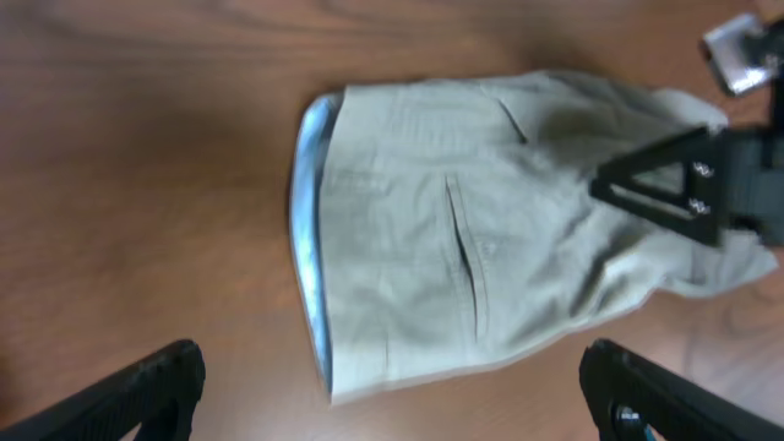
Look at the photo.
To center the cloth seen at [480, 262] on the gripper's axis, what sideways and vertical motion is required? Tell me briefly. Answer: You'd move 7.3 centimeters to the right and 10.9 centimeters down.
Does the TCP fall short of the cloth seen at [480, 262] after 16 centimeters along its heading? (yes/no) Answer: yes
